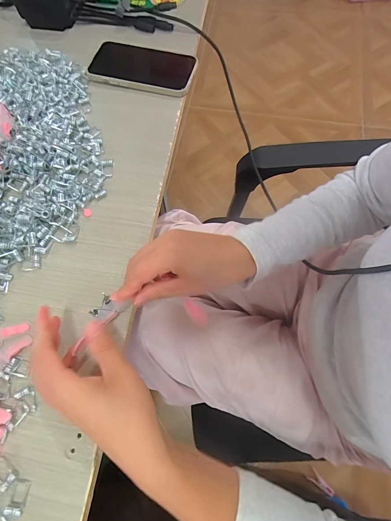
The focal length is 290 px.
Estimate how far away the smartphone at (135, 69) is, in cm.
40.7
